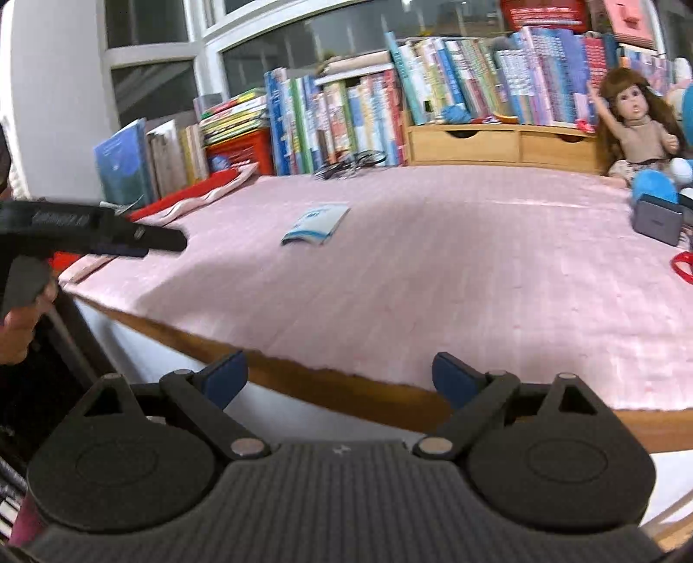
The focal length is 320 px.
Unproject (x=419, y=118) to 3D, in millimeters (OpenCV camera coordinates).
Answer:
(178, -362, 669)

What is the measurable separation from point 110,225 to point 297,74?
0.78 metres

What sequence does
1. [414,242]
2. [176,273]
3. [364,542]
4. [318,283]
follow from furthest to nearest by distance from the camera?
1. [176,273]
2. [414,242]
3. [318,283]
4. [364,542]

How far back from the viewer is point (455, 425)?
0.06 meters

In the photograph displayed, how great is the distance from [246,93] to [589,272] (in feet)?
2.88

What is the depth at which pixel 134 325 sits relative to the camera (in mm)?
307

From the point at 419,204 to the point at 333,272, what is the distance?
0.622ft

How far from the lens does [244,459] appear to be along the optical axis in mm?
52

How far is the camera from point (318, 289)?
267mm

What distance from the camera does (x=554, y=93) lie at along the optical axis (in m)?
0.50

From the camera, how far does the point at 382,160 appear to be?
73.3 cm

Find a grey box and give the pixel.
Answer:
(656, 218)

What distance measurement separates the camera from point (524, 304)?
7.82 inches

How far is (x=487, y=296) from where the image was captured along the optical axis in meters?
0.22

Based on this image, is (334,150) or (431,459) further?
(334,150)

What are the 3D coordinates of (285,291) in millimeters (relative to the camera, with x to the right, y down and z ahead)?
(-49, 13, 272)

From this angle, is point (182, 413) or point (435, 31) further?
point (435, 31)

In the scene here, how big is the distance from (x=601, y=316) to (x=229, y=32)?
4.252 ft
